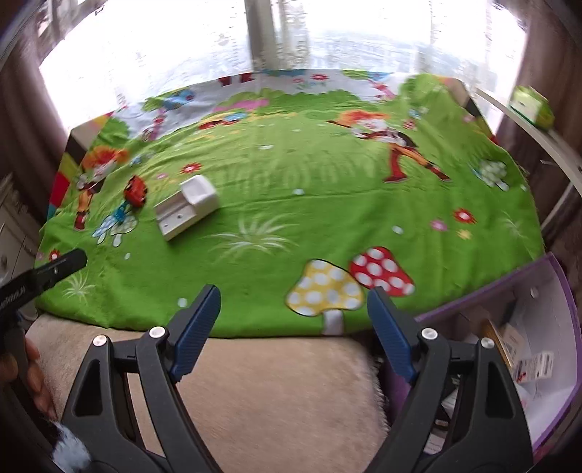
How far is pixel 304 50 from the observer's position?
0.48m

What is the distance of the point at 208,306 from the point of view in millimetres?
95

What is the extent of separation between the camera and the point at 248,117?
17.27 inches

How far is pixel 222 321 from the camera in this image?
6.63 inches

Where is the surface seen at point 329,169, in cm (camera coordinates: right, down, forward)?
(4.7, -7.6, 29.0)

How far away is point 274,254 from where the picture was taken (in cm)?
21.1

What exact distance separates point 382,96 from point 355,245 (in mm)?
444

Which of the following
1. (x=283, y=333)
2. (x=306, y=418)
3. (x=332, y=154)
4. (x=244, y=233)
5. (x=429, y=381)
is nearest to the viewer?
(x=429, y=381)

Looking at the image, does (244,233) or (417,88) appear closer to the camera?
(244,233)

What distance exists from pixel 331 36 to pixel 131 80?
1.995 ft

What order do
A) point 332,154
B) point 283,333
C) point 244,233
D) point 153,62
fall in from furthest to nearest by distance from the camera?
point 153,62 → point 332,154 → point 244,233 → point 283,333

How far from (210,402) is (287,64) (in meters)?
0.70

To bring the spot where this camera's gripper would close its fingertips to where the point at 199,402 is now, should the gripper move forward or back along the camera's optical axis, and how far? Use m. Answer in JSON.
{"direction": "back", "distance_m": 0.038}

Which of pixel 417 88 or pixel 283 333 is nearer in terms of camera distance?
pixel 283 333

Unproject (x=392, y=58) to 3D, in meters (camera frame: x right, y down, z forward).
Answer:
(0.287, -0.493, 0.474)

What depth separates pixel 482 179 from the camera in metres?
0.24

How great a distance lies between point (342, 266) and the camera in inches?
7.73

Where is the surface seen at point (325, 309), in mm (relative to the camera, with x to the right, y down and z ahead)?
(25, 67, 171)

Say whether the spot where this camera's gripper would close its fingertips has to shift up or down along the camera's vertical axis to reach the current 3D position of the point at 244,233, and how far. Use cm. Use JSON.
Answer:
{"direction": "up", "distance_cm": 2.9}

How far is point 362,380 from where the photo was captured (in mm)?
128

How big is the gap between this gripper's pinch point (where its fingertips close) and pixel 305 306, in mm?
54

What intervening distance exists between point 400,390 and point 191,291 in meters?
0.20

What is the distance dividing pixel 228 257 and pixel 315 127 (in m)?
0.29

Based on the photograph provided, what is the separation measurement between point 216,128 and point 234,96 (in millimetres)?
161

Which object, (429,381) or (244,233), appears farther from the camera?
(244,233)

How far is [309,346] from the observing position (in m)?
0.15

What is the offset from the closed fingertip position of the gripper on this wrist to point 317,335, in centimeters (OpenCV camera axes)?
(1.7, 4.9, 3.2)
